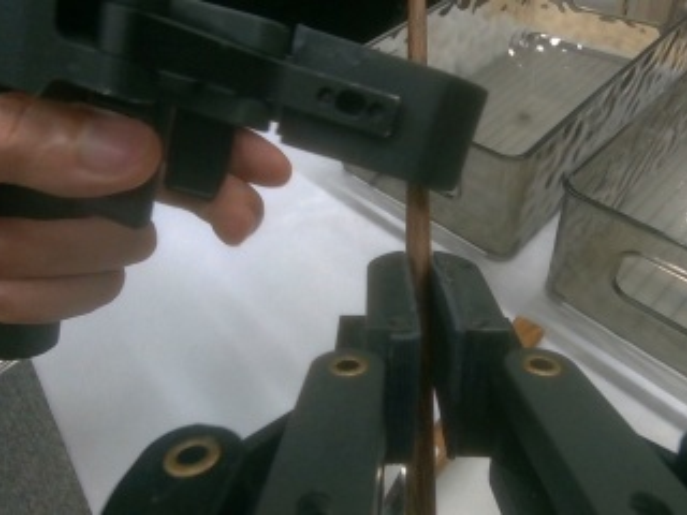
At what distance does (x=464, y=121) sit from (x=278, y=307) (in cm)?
20.3

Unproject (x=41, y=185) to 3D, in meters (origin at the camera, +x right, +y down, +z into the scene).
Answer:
(-0.071, -0.017, 0.115)

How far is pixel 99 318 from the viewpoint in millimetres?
299

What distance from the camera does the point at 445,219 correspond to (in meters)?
0.29

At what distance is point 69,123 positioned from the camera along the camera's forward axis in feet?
0.35

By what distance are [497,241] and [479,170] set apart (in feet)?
0.16

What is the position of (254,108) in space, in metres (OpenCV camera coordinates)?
(-0.017, -0.029, 0.091)

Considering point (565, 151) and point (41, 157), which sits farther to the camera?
point (565, 151)

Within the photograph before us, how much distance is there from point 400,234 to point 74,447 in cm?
21.4

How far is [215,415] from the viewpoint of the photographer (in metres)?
0.24

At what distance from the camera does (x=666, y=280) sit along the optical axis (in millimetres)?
238

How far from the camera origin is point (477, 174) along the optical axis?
0.24 m

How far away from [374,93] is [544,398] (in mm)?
65

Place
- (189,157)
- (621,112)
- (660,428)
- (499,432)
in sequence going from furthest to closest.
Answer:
(621,112)
(660,428)
(189,157)
(499,432)

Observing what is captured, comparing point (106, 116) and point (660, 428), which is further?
point (660, 428)

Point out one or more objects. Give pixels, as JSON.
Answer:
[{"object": "chopstick", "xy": [417, 230]}]

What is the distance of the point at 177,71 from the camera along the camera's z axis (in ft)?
0.28

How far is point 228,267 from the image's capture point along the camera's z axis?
0.31 metres
